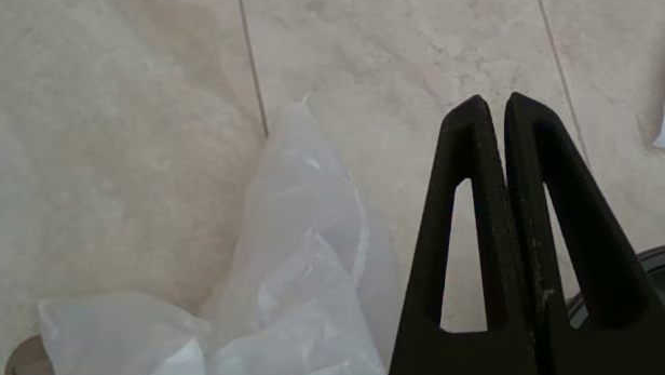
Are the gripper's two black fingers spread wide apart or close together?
Close together
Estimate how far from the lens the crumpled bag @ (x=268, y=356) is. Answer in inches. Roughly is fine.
From the viewpoint of this photo, the crumpled bag @ (x=268, y=356) is 17in away.
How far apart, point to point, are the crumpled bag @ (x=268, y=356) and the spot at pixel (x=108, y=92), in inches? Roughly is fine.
Between the crumpled bag @ (x=268, y=356) and the spot at pixel (x=108, y=92), the distance is 14in.
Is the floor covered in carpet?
No, it is tiled
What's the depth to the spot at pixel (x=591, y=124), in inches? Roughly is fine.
Seen from the camera, the spot at pixel (x=591, y=124) lies at a depth of 27in.
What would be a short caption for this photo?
Black gripper above a tiled floor with white plastic
